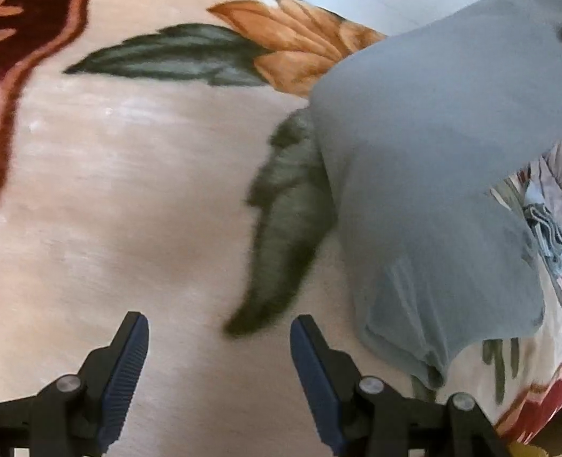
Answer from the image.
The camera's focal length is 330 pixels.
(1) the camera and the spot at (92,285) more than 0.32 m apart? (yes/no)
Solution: no
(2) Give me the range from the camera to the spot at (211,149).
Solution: About 0.228 m from the camera.
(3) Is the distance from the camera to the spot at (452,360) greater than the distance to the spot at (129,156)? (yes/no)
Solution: yes
